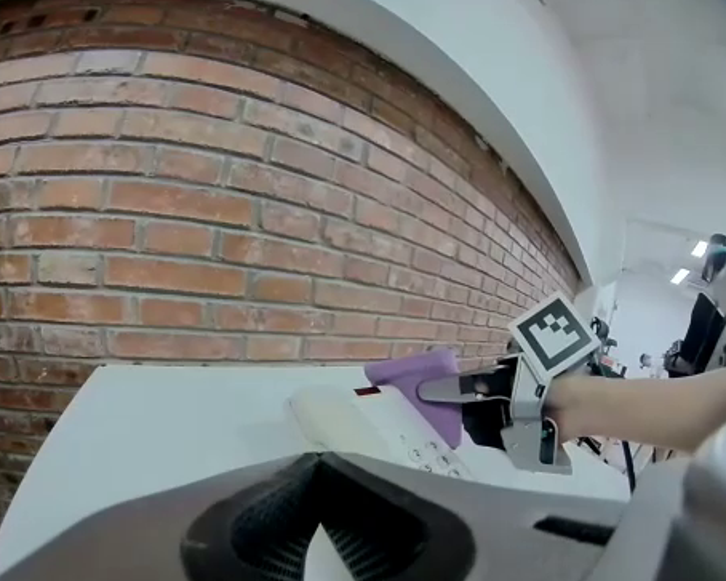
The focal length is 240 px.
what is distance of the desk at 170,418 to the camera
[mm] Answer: 202 mm from the camera.
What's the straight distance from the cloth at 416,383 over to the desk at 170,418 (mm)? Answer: It's about 309 mm.
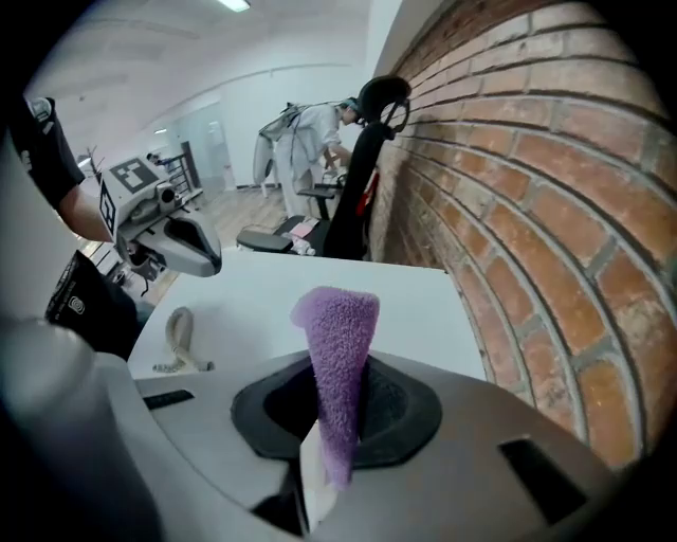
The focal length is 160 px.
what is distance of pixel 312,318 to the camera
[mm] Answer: 83 mm from the camera.
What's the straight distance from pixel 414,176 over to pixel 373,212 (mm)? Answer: It's about 870 mm.
